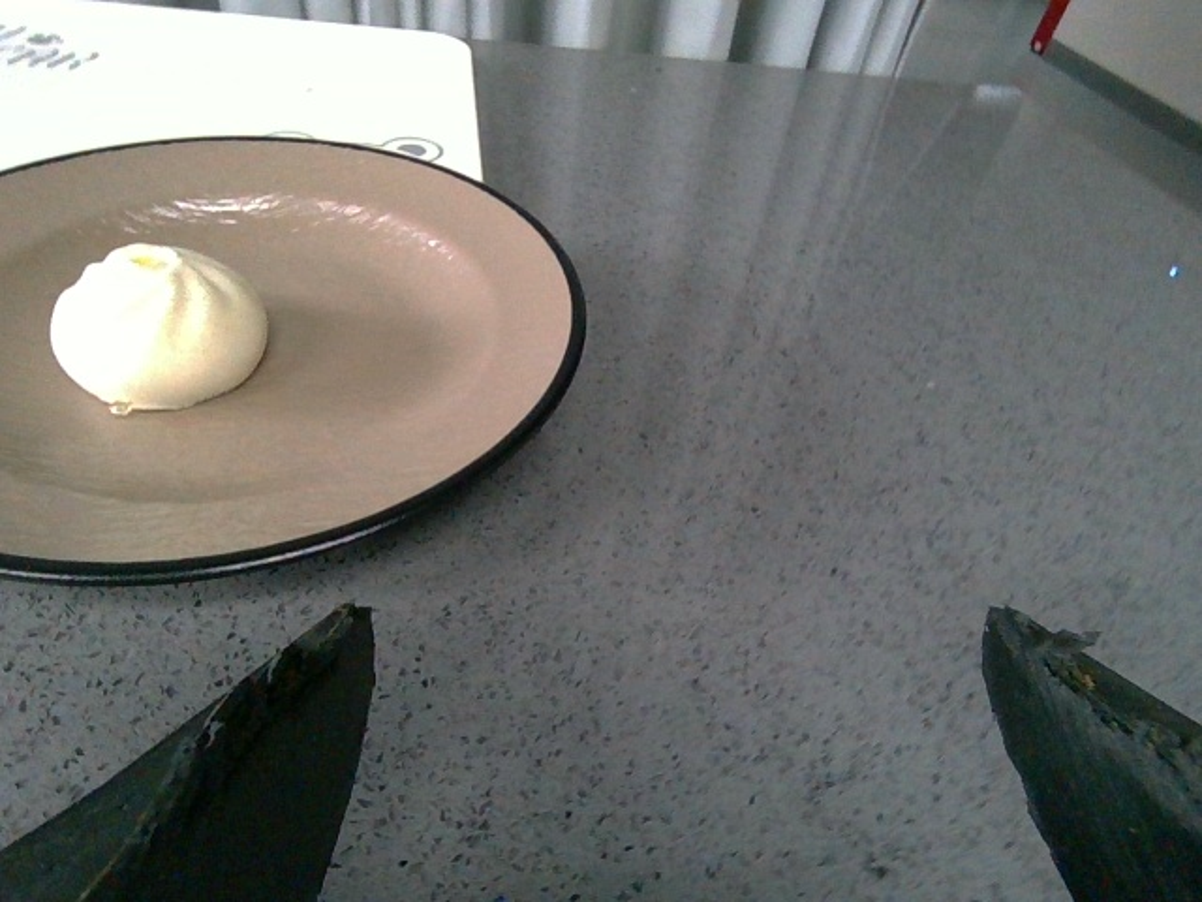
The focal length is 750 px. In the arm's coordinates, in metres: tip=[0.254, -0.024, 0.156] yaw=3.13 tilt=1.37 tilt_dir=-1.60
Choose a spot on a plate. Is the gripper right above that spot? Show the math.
Plate: at (423, 301)
Going straight down, the gripper lands at: (580, 900)
Error right in the image ≈ -0.070 m
Error up in the image ≈ 0.194 m
Image right, in the arm's axes = (cos(yaw), sin(yaw)) = (cos(3.13), sin(3.13)) = (-1.000, 0.012)
Image up, in the arm's axes = (-sin(yaw), cos(yaw)) = (-0.012, -1.000)
Move = error right × image right + error up × image up = -0.070 × (-1.000, 0.012) + 0.194 × (-0.012, -1.000) = (0.068, -0.195) m
Target = tip + move = (0.254, -0.024) + (0.068, -0.195) = (0.322, -0.219) m
Distance to move = √(0.068² + (-0.195)²) = 0.207 m
Lined up (within 0.02 m)? 0.207 ≥ 0.02, so no
